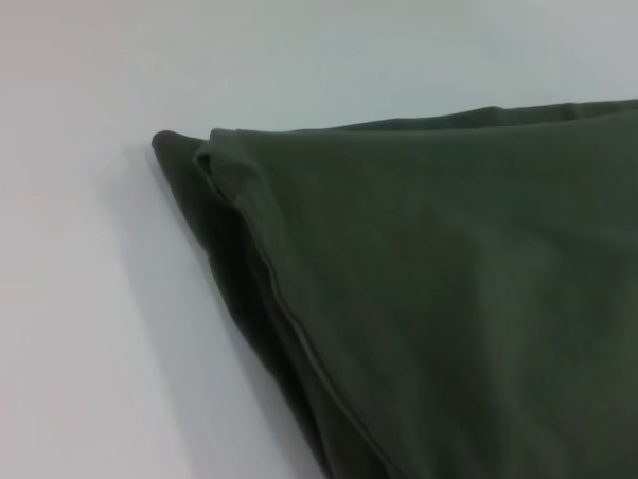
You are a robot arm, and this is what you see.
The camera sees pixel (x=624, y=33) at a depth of 0.55 m.
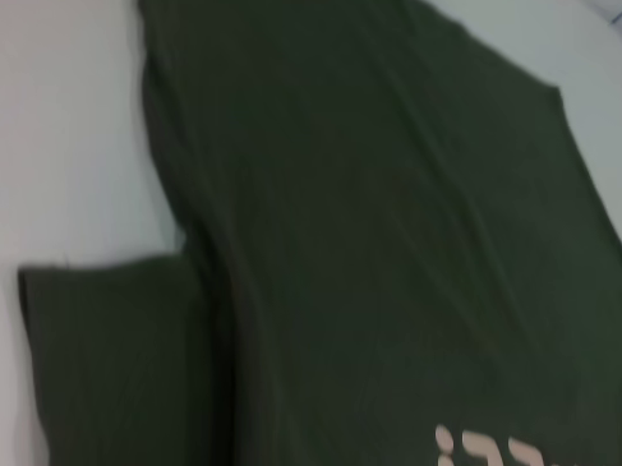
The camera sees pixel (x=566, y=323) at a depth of 0.59 m.
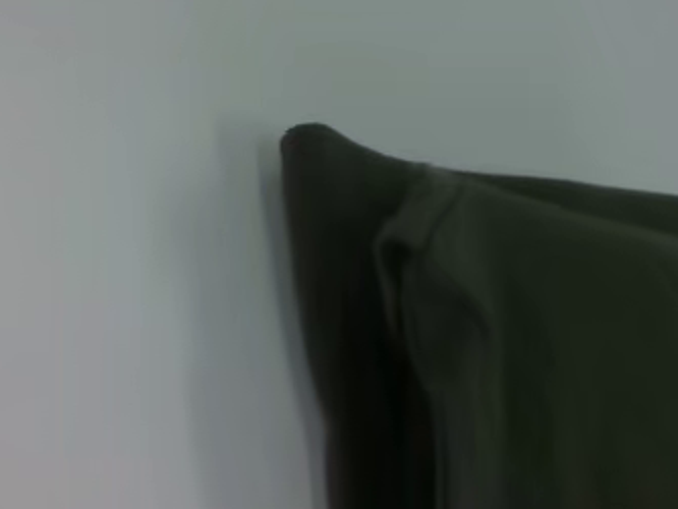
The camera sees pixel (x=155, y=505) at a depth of 0.21 m.
